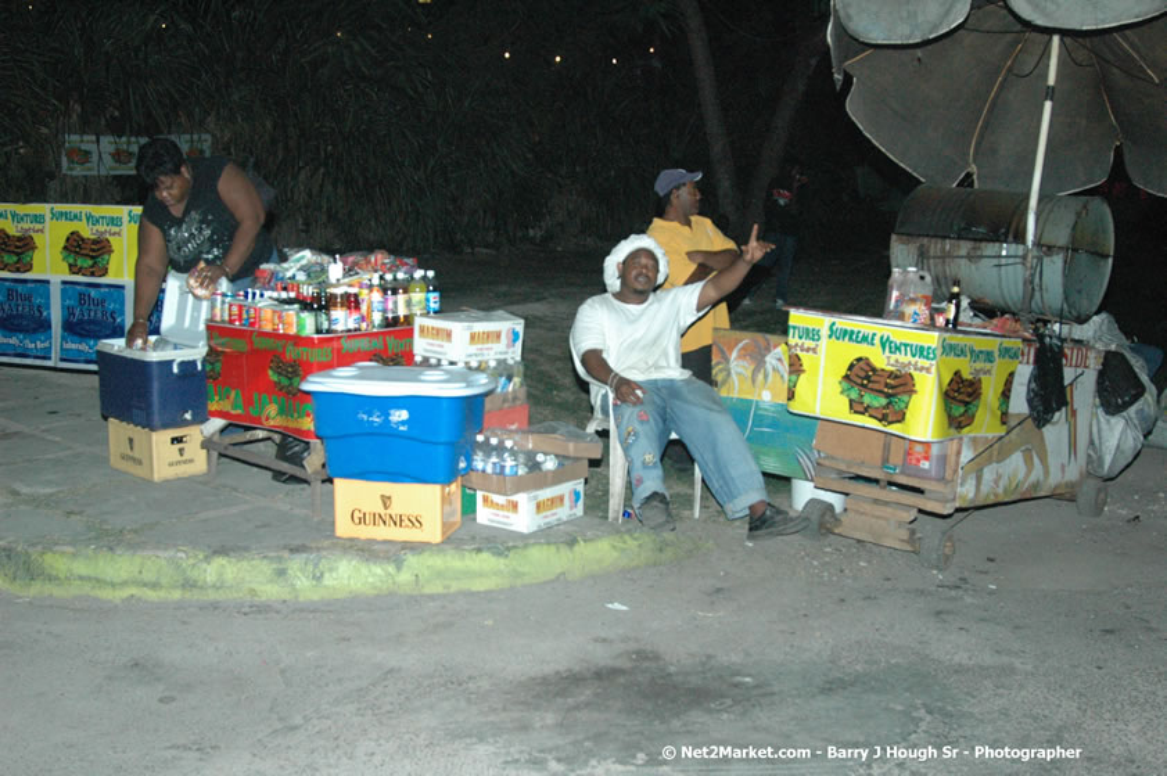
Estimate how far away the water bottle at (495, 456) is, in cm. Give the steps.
Opposite edges: (494, 437), (494, 474)
Actual size ≈ 18.9 cm
Size in pixels = 474 - 437 = 37 px
Focal length ≈ 1110 px
Depth = focal length · actual size / size in pixels = 1110 · 18.9 / 37 = 567.0 cm
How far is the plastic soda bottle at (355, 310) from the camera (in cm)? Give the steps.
Opposite edges: (355, 288), (356, 331)
Actual size ≈ 23.3 cm
Size in pixels = √((356 - 355)² + (331 - 288)²) = 43 px
Depth = focal length · actual size / size in pixels = 1110 · 23.3 / 43 = 601.5 cm
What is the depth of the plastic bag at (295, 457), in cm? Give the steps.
Opposite edges: (295, 437), (281, 483)
Actual size ≈ 27.5 cm
Size in pixels = √((295 - 281)² + (483 - 437)²) = 48 px
Depth = focal length · actual size / size in pixels = 1110 · 27.5 / 48 = 635.9 cm
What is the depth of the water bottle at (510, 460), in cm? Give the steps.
Opposite edges: (508, 438), (510, 476)
Actual size ≈ 18.8 cm
Size in pixels = √((510 - 508)² + (476 - 438)²) = 38 px
Depth = focal length · actual size / size in pixels = 1110 · 18.8 / 38 = 549.2 cm
